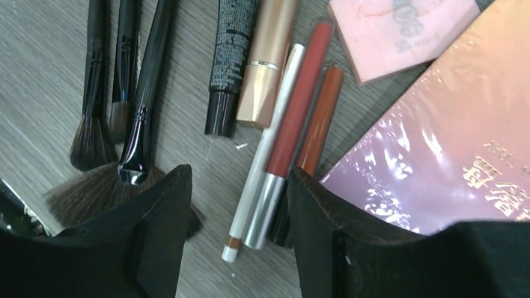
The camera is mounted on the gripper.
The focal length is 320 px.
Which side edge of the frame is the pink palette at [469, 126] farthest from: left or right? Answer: left
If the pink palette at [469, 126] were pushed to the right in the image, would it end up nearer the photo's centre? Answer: no
